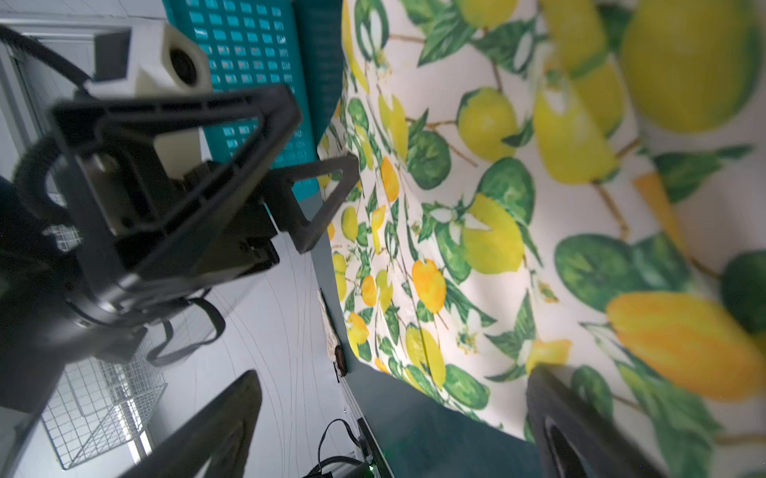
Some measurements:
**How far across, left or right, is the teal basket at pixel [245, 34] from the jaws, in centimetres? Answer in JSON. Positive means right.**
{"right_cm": -13.1}

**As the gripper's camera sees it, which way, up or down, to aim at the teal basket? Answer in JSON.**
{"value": "up"}

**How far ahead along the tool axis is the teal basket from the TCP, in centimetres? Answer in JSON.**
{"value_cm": 23.7}

